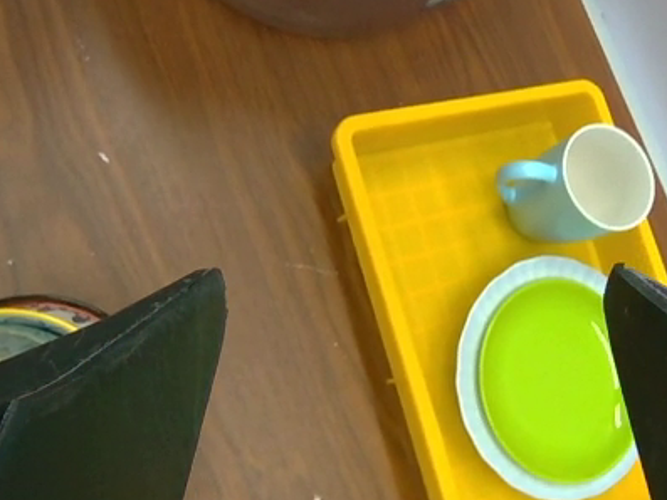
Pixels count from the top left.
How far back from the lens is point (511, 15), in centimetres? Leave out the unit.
59.9
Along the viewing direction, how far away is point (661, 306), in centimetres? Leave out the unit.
11.0
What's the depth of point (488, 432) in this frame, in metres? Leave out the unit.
0.470
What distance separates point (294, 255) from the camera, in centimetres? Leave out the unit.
49.7
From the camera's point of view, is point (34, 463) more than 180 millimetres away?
No.
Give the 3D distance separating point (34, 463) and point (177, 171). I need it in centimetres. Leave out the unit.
41.6
